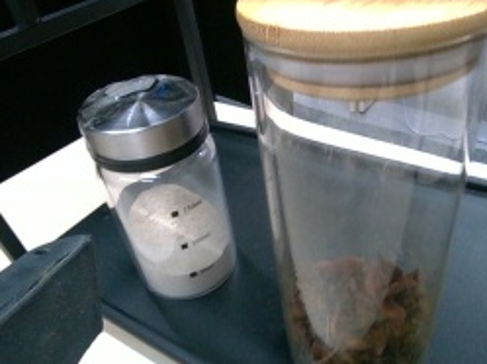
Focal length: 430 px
Question: If the robot picked up the round wooden lid at (331,22), would it need to carry it left or right to reach the jar at (141,118)?
Answer: left

Question: Given a maximum jaw aperture of 0.089 metres, is the jar at (141,118) too wide to be grasped between the jaws? (Y/N)
Answer: N

Question: If someone dragged the jar at (141,118) to the round wooden lid at (331,22), would that drag bring the object closer to the camera or farther from it?
Answer: closer

